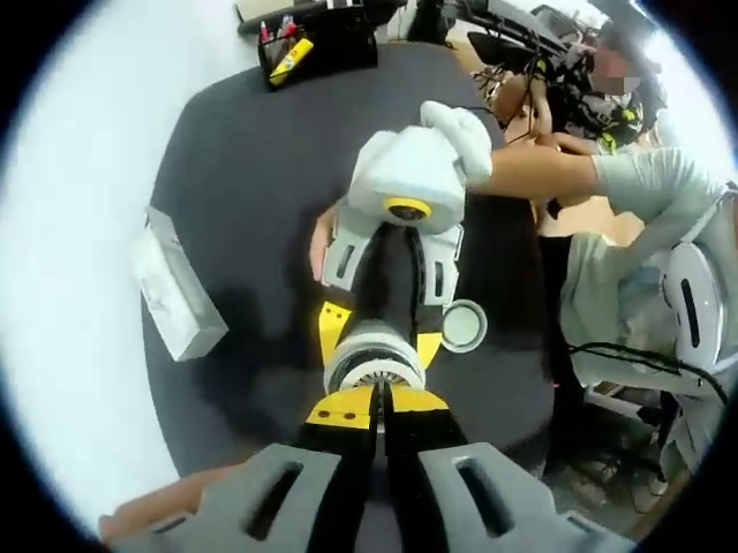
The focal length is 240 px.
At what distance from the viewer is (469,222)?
29.6 cm

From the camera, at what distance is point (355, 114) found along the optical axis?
1.068 ft

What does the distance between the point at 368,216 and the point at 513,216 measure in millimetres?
240

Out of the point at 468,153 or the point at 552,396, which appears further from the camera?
the point at 552,396

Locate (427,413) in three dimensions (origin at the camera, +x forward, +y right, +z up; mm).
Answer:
(79, 20, -51)

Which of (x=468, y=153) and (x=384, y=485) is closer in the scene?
(x=468, y=153)

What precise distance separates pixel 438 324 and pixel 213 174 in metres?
0.407

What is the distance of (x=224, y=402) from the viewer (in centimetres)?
27.3

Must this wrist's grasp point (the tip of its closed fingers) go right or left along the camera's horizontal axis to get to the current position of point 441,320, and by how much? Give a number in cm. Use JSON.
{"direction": "right", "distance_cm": 5.6}

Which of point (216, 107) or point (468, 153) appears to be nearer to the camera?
point (468, 153)

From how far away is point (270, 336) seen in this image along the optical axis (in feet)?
0.932

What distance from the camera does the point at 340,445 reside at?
0.061m

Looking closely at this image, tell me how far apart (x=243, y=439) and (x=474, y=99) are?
682mm

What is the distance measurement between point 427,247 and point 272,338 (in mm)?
221

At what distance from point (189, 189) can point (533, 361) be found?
61.1cm

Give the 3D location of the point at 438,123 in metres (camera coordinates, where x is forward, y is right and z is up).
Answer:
(0.117, 0.038, 0.088)

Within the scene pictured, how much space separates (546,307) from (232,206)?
0.478 m

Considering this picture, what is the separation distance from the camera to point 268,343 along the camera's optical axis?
0.283 m

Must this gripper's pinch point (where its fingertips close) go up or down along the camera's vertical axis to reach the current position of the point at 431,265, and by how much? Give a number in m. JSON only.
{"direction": "up", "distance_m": 0.059}

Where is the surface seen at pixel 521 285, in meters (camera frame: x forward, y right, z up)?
(0.284, 0.199, -0.011)

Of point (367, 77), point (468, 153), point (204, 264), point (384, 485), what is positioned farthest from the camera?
point (367, 77)

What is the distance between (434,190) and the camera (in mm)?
119

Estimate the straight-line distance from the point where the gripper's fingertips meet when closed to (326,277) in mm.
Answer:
83

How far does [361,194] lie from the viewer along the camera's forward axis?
5.14 inches

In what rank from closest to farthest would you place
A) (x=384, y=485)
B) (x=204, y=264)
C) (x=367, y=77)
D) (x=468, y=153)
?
1. (x=468, y=153)
2. (x=384, y=485)
3. (x=204, y=264)
4. (x=367, y=77)

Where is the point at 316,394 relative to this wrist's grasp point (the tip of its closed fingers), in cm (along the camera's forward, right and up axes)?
(14.9, -6.8, -9.6)

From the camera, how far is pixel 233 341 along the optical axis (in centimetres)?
28.5
